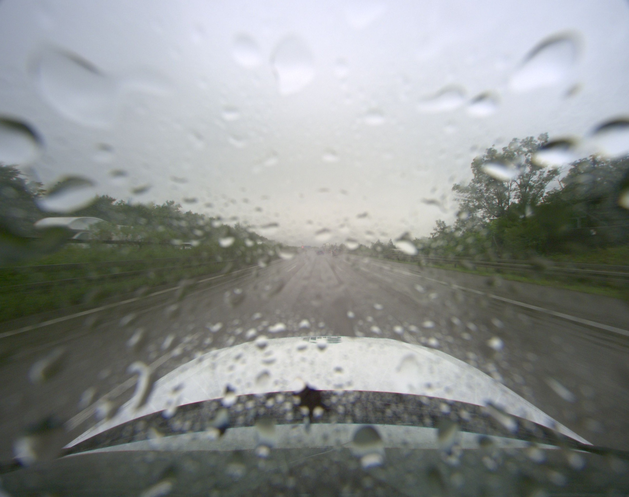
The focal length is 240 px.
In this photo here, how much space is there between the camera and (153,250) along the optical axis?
12048 mm

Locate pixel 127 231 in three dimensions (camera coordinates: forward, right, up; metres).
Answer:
(11.23, -9.15, 0.76)

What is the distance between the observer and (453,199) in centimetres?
4055

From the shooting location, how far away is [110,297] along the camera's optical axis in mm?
7618

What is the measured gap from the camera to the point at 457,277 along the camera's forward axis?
1184 cm

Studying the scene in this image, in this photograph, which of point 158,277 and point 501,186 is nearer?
point 158,277

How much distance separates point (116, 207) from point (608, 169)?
68726mm

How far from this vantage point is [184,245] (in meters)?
15.3

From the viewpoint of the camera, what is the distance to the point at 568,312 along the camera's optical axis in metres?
5.45

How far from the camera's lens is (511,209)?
3509cm

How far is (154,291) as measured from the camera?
9.52 metres

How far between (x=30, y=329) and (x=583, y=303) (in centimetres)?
1319

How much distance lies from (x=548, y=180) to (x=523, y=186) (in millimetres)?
4410

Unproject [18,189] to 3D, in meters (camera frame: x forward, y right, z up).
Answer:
(22.11, -28.24, 5.35)

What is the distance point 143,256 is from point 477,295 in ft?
43.4

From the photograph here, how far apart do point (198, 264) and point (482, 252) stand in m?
22.7

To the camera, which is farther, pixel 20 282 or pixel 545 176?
pixel 545 176

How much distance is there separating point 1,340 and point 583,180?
183 ft

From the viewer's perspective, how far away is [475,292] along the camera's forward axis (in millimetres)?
8009

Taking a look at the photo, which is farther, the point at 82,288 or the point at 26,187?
the point at 26,187

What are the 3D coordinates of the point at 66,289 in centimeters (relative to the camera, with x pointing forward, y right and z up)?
(642, -689, -114)

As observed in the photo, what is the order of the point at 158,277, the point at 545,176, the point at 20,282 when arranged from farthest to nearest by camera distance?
the point at 545,176 → the point at 158,277 → the point at 20,282

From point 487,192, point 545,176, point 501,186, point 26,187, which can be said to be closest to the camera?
point 26,187
